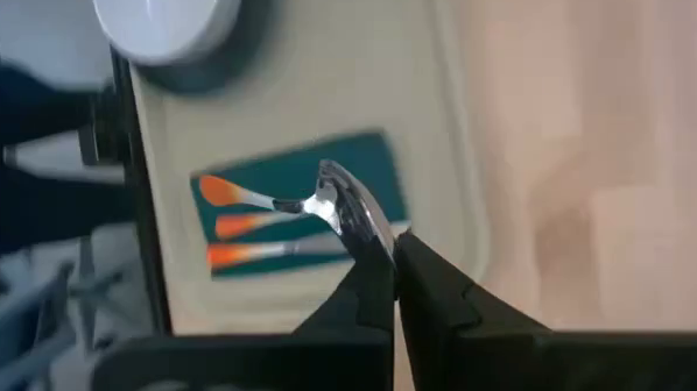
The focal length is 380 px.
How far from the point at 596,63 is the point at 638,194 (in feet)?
0.370

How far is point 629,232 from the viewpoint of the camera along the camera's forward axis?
30.1 cm

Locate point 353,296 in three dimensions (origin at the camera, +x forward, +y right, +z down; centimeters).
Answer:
(6.7, 0.1, 1.8)

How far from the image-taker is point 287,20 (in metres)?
0.388

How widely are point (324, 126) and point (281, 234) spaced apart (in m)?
0.125

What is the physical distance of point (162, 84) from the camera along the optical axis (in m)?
0.446

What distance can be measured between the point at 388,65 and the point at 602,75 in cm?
18.0

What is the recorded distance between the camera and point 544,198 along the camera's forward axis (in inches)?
12.62

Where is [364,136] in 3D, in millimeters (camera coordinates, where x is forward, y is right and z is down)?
(369, 15, -58)

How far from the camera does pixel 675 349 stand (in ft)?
0.107

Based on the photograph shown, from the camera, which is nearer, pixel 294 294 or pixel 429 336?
pixel 429 336

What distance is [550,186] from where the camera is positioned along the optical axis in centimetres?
31.8

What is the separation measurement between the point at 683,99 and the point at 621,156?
5.9 centimetres

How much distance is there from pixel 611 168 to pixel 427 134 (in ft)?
0.506

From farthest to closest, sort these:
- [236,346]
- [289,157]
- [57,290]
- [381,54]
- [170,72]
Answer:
[57,290]
[170,72]
[289,157]
[381,54]
[236,346]

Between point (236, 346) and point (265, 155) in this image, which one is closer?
point (236, 346)

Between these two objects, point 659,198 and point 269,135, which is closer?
point 659,198

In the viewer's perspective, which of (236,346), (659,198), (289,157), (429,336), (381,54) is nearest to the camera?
(236,346)

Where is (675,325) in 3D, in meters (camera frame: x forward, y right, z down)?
(0.295, 0.263, 0.105)

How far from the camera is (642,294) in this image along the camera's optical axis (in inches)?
11.86

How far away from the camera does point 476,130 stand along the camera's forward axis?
0.335 meters

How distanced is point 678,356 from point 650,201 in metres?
0.338

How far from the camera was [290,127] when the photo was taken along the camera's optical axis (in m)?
0.396
